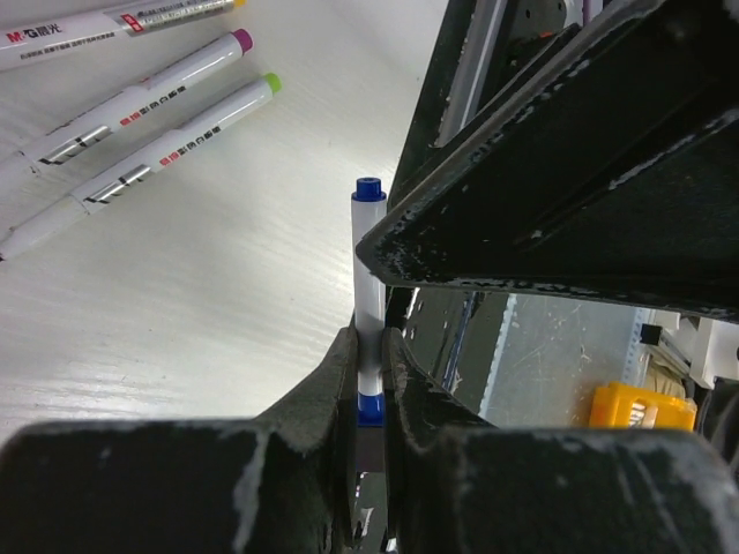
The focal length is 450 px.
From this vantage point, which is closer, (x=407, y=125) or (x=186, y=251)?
(x=186, y=251)

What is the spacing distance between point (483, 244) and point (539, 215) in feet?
0.04

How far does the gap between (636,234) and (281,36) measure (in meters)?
0.19

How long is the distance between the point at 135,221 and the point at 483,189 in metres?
0.14

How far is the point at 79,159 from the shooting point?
0.16 m

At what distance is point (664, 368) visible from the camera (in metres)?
0.77

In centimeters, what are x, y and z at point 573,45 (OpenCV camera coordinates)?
(3.2, -3.8, 7.3)

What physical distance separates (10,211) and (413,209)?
0.458 feet

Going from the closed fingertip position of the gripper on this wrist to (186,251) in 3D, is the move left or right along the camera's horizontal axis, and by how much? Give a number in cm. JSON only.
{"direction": "left", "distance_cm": 7.8}

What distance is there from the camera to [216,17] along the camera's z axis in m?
0.19

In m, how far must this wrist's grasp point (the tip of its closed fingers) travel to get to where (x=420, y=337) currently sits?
0.16

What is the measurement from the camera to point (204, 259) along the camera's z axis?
197 millimetres

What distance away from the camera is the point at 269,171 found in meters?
0.21

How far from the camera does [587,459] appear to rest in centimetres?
3.2

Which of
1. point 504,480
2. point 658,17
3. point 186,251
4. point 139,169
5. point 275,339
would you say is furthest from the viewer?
point 275,339

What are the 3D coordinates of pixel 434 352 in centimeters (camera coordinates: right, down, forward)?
(4.1, 5.4, 31.8)

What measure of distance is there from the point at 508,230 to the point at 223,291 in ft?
0.49

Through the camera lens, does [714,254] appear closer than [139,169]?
Yes

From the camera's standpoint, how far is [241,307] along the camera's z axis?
0.697 feet

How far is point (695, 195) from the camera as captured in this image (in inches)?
3.26

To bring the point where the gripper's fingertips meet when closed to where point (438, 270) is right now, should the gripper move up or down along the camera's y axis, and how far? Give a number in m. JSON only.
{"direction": "up", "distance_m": 0.020}

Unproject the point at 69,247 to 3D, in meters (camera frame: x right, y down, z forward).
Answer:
(-0.111, -0.010, 0.161)

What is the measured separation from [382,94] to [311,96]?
0.05 metres

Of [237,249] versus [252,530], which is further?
[237,249]

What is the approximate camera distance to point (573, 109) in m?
0.08

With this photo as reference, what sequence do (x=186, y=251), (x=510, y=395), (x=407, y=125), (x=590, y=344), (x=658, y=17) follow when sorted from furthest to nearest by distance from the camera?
(x=590, y=344)
(x=510, y=395)
(x=407, y=125)
(x=186, y=251)
(x=658, y=17)

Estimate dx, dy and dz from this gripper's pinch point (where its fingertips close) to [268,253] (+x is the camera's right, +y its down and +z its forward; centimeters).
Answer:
(-5.0, -3.0, 7.0)
